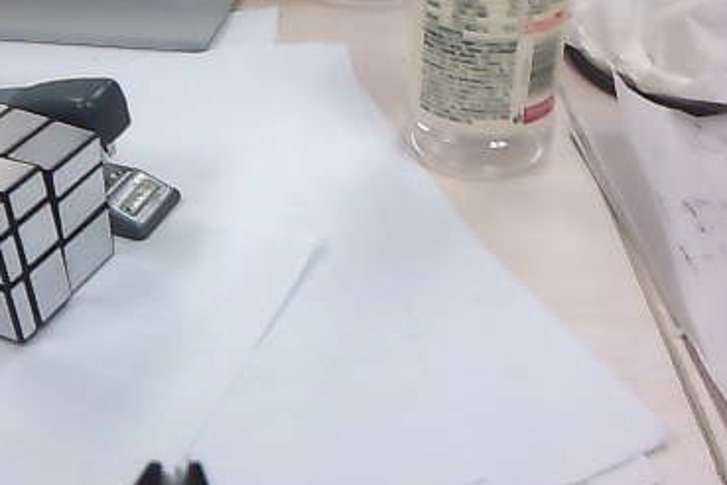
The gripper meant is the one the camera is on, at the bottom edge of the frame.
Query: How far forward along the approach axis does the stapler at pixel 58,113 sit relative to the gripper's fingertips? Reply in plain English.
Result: Looks like 23.0 cm.
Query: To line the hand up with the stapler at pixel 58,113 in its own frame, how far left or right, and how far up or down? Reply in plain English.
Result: It's 7.1 cm left and 9.3 cm down in the gripper's frame.
